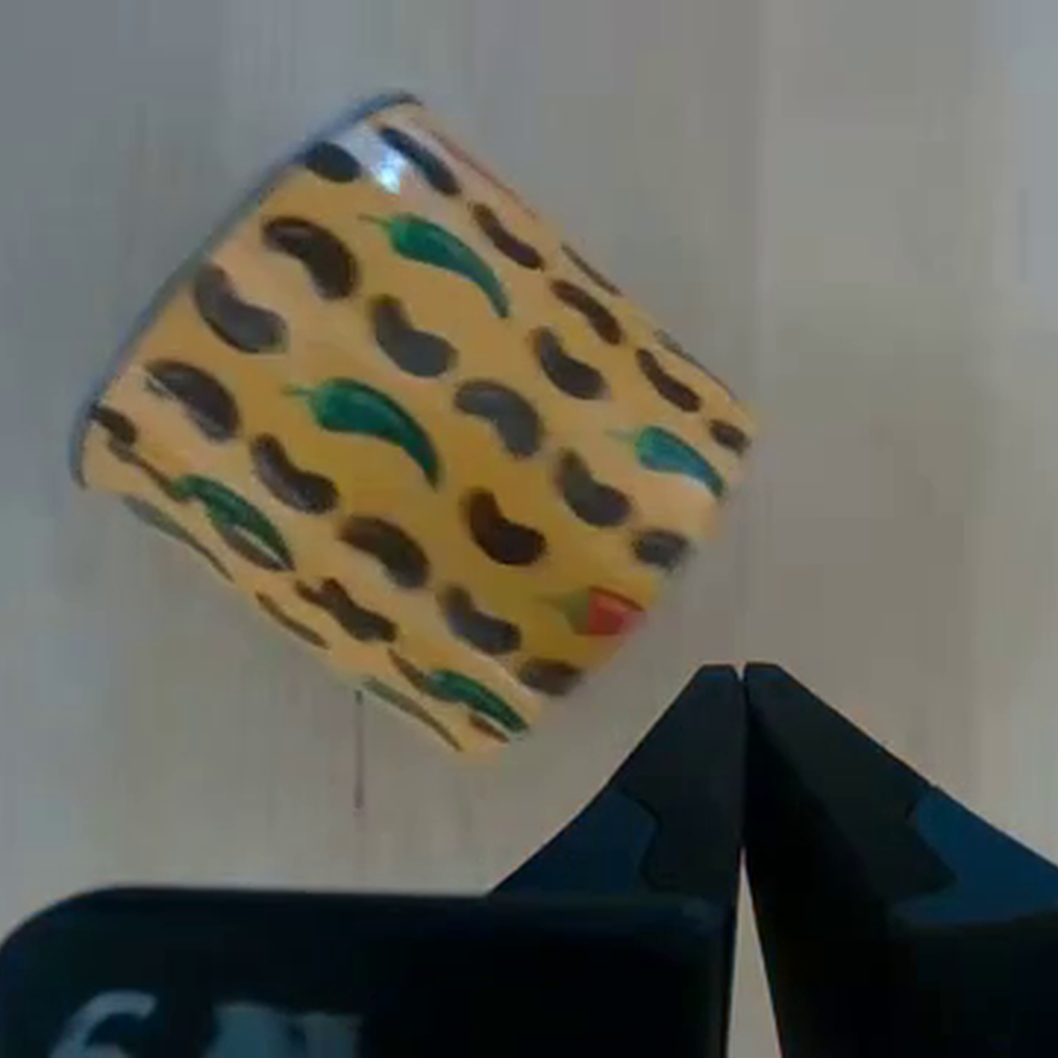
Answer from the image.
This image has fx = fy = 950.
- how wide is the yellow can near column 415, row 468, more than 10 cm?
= no
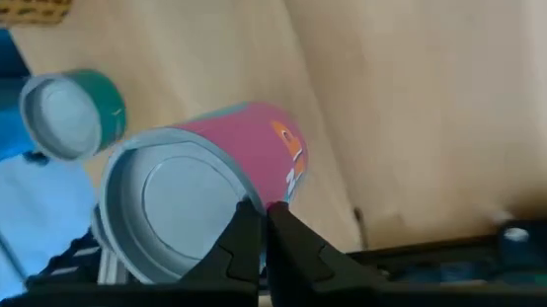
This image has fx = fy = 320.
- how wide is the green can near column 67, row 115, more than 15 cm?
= no
